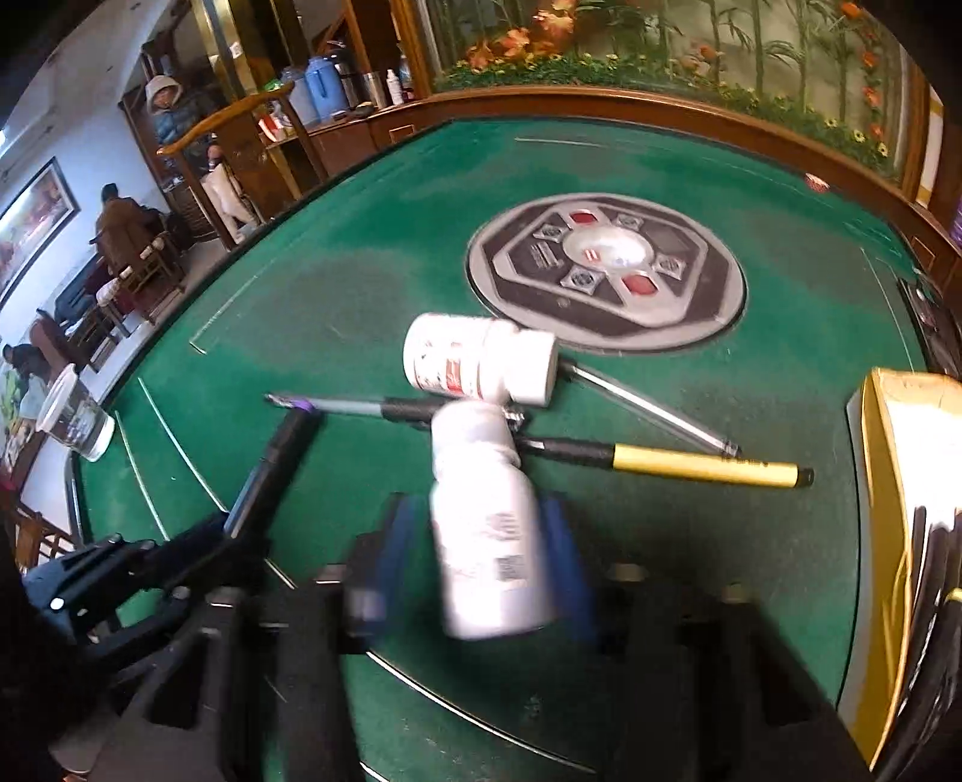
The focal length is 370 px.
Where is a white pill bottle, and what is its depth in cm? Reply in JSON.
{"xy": [496, 582], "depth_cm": 9.3}
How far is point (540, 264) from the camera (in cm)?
22.2
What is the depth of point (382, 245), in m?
0.276
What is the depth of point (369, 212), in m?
0.328
